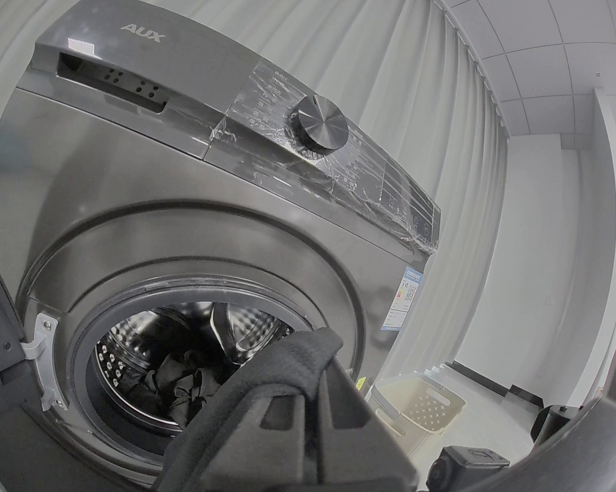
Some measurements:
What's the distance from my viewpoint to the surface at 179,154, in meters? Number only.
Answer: 0.140
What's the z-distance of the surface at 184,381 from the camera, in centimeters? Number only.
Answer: 32.3
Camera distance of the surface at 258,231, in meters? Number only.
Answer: 0.196
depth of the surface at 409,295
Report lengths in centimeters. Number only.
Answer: 34.1
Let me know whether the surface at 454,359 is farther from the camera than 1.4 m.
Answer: Yes.
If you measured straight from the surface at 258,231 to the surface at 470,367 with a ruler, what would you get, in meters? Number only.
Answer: 2.632
